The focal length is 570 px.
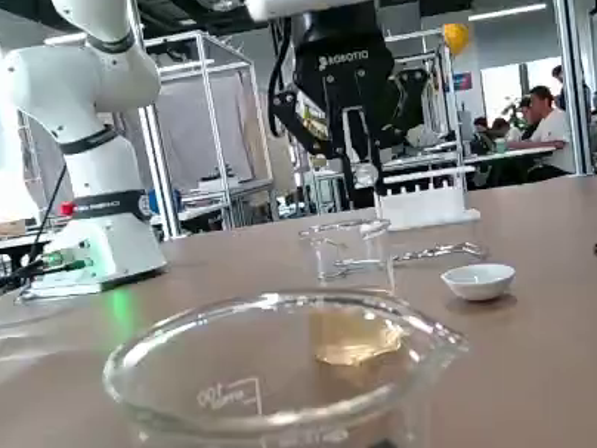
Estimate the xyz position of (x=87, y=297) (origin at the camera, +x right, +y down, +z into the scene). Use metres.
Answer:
(-0.324, 0.115, 0.916)

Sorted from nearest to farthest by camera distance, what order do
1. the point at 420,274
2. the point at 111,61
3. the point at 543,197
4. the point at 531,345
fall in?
1. the point at 531,345
2. the point at 420,274
3. the point at 111,61
4. the point at 543,197

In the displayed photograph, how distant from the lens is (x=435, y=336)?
4.30 inches

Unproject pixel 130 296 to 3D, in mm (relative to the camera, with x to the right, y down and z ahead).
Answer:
(-246, 108, 871)

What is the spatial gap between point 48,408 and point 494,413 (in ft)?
1.101

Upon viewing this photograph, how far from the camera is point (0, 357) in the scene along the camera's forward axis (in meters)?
0.642

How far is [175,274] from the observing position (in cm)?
100.8

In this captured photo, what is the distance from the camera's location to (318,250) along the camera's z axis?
18.18 inches

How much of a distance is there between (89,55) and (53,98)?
0.299ft

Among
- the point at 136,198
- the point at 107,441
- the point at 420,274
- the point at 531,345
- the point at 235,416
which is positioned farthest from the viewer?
the point at 136,198

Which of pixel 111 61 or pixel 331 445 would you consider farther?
pixel 111 61

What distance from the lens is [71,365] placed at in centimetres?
56.2

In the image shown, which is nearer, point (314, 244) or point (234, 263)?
point (314, 244)

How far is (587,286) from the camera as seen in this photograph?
1.688 feet

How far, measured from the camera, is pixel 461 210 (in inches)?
41.34

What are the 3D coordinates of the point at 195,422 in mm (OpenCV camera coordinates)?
(-16, 32, 92)

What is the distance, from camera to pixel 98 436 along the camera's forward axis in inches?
15.16

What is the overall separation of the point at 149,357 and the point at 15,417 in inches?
15.61

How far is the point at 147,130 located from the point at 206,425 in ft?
5.507

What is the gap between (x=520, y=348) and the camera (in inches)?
15.63

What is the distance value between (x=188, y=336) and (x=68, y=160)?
3.020 feet

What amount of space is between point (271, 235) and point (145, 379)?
1.206 metres

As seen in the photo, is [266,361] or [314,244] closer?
[266,361]
